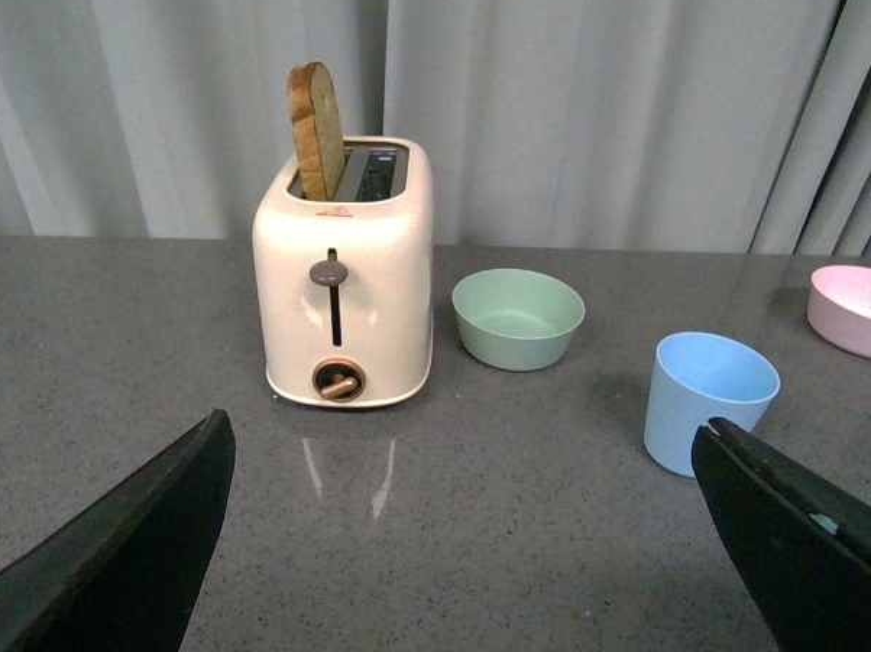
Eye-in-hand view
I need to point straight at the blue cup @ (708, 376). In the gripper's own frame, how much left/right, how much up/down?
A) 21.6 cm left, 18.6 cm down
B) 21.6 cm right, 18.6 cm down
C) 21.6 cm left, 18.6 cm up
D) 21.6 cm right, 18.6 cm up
B) 21.6 cm right, 18.6 cm down
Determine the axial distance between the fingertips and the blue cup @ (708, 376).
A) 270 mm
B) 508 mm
A) 270 mm
